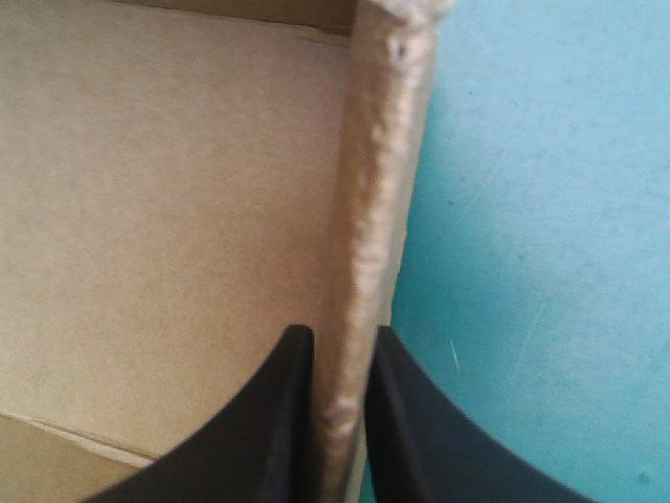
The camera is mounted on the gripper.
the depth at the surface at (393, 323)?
Approx. 19.5 cm.
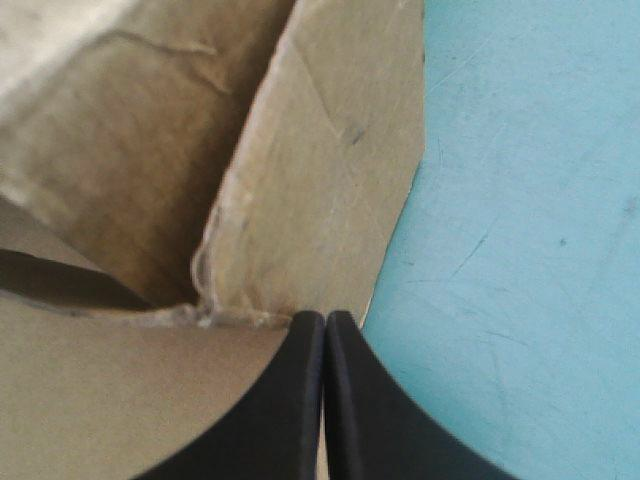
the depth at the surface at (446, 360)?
Approx. 23.1 cm.
